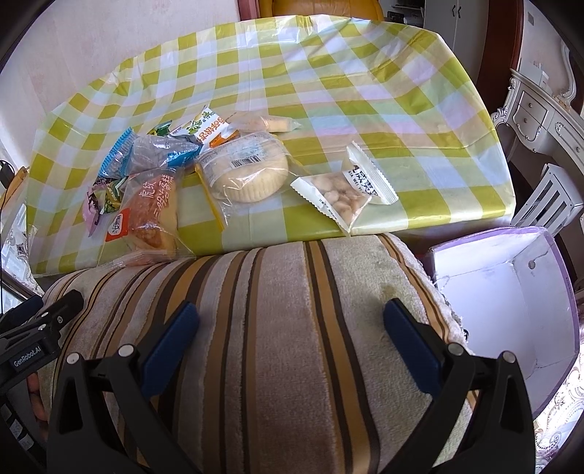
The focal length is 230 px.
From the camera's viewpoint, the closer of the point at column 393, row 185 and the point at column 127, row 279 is the point at column 127, row 279.
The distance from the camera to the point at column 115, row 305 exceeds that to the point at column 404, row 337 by 1.3 inches.
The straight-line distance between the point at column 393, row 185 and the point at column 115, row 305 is 10.3 inches.
